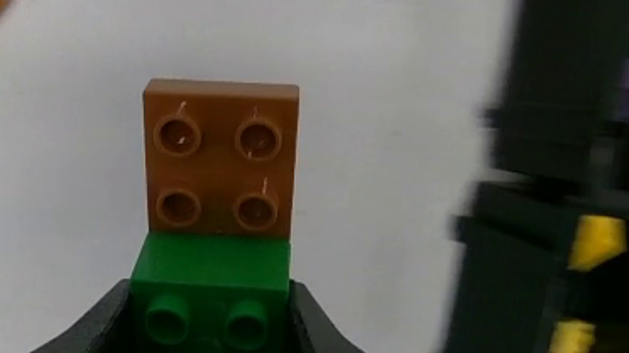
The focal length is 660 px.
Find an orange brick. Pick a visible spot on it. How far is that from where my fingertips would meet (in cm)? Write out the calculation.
Where the fingertips would meet: at (211, 292), depth ≈ 14.9 cm
Orange brick: at (218, 137), depth ≈ 13.3 cm
Forward = object depth − fingertip depth = 13.3 − 14.9 = -1.6 cm
Right of the fingertips ≈ 0.2 cm
Down from the fingertips ≈ -3.3 cm
Straight-line distance = √(forward² + right² + down²) = √((-1.6)² + 0.2² + (-3.3)²) = 3.7 cm
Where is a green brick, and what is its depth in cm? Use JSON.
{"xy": [208, 293], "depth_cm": 12.7}
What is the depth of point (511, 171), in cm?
33.4
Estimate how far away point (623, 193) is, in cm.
28.5
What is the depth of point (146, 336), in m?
0.133
